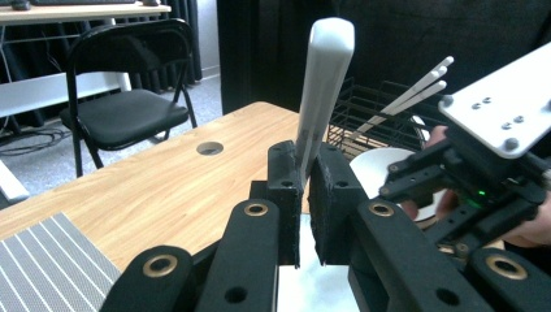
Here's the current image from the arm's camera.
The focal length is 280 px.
Question: Find the depth of pixel [133, 27].
Answer: Roughly 806 millimeters.

Question: Does pixel [128, 252] sit beyond the 700 millimeters mark from the camera? (Y/N)
Answer: N.

Question: the camera and pixel [211, 24] more than 3000 millimeters apart? (Y/N)
Answer: N.

Question: I'm checking: pixel [199, 208] further than 200 millimeters from the camera? (Y/N)
Answer: Y.

Question: Out of pixel [170, 108] and pixel [369, 187], which one is the farther away?
Answer: Pixel [170, 108].

Question: Not the pixel distance, the real one: how far is pixel [92, 14] from pixel [199, 208]?
Answer: Roughly 1263 millimeters.

Question: Determine whether pixel [92, 14] is positioned at a distance of less than 3000 millimeters from the camera. (Y/N)
Answer: Y.

